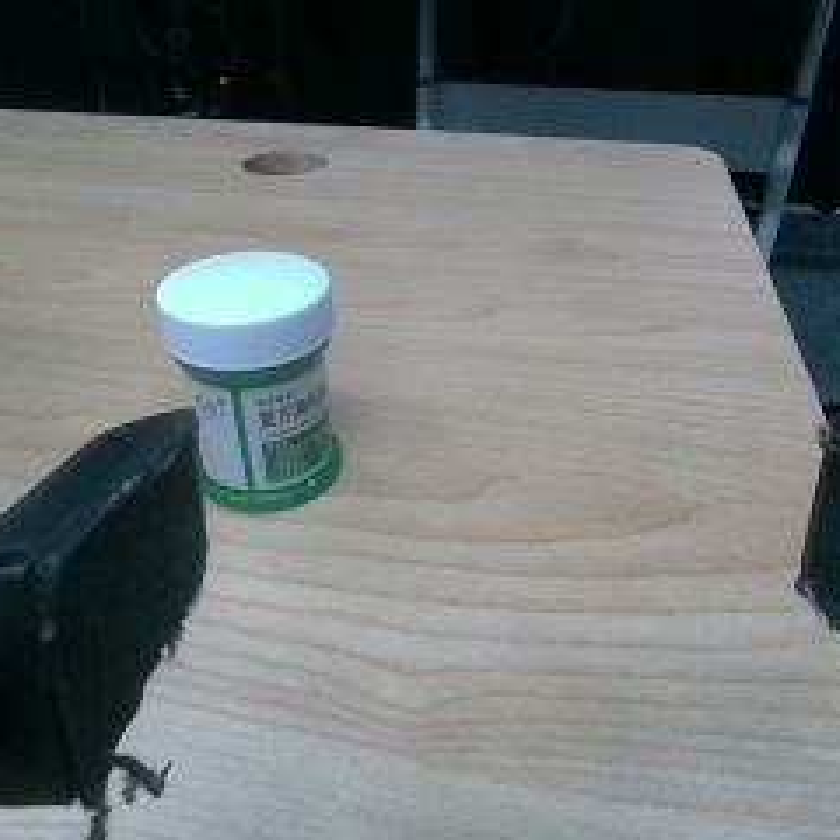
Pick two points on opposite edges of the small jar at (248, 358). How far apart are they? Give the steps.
Physical span ≈ 6.4 cm
Endpoints: (242, 252), (257, 507)
Span in the image = √((257 - 242)² + (507 - 252)²) = 255 px
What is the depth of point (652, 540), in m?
0.19
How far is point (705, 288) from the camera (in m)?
0.30
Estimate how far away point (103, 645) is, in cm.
7.2
